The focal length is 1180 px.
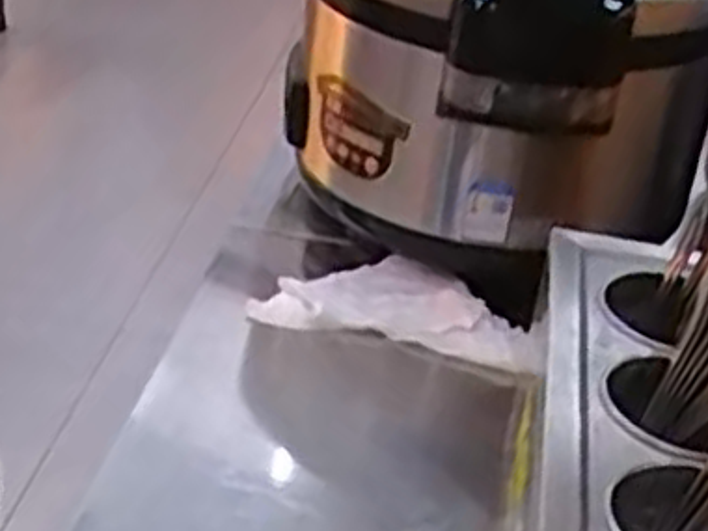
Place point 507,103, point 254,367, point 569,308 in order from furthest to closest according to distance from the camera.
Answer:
1. point 254,367
2. point 507,103
3. point 569,308

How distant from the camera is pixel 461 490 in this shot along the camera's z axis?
1.104 meters

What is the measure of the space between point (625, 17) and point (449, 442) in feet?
1.356

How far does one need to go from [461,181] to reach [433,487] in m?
0.293

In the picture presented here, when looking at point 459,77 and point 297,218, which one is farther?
point 297,218

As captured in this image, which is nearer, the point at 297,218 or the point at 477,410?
the point at 477,410

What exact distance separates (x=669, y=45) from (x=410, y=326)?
36.5cm

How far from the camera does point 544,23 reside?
109.2 cm

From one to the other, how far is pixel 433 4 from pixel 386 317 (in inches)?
11.76

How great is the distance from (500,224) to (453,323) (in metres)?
0.105

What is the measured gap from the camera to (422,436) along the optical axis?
1.128 meters

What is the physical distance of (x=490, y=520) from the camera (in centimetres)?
108.1

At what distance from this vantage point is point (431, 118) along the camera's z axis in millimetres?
1130

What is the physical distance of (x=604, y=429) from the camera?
716 millimetres

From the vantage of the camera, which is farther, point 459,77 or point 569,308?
point 459,77

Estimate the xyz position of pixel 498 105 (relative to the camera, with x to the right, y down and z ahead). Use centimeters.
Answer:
(12.7, -14.1, 104.1)

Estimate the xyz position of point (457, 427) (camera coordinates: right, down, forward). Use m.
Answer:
(0.095, 0.150, 1.096)

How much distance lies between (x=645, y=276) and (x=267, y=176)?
0.587 metres

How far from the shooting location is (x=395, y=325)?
1.136 metres

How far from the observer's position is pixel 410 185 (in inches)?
46.52

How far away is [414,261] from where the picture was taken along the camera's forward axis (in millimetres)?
1207

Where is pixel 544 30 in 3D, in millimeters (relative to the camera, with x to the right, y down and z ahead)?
(176, -216, 1092)

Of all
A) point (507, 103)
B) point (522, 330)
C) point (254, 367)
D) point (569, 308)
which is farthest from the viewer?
point (254, 367)
